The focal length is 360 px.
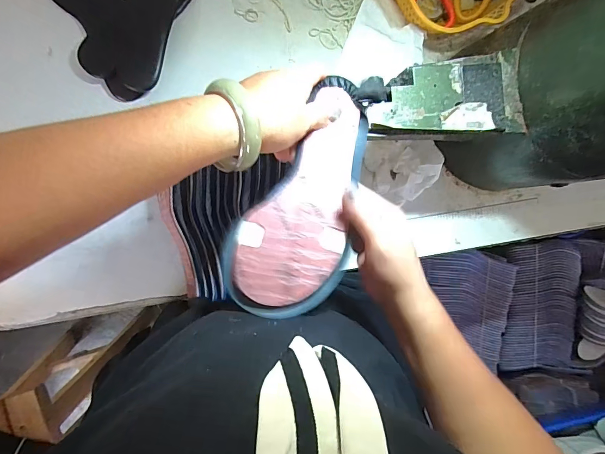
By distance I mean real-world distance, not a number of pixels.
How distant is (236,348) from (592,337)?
1.315 metres

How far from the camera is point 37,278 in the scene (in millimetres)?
504

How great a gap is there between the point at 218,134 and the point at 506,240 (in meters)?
0.526

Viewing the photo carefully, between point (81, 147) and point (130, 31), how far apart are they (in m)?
0.393

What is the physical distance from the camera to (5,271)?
206 mm

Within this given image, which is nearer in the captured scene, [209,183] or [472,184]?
[209,183]

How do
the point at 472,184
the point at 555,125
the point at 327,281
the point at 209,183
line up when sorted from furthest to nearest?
1. the point at 472,184
2. the point at 209,183
3. the point at 555,125
4. the point at 327,281

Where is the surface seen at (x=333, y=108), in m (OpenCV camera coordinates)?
(0.030, -0.116, 0.354)

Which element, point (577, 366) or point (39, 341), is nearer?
point (577, 366)

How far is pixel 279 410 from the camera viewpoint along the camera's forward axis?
168mm

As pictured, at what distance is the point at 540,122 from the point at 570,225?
12.84 inches

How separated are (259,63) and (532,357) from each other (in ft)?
3.868

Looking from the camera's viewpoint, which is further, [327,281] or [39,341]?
[39,341]

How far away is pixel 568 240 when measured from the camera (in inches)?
45.86

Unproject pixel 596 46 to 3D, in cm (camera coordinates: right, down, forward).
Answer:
(24.6, -15.1, 30.3)

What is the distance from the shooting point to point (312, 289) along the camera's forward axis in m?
0.324

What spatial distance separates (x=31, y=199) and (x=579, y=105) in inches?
16.96

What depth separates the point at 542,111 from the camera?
37.1cm

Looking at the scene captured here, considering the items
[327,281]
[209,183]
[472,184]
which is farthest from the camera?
[472,184]

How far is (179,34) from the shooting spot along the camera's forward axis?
0.509 m

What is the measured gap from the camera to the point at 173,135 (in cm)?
23.9

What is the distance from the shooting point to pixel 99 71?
0.504 m

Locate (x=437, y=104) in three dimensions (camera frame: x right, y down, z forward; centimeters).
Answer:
(14.2, -12.9, 38.2)
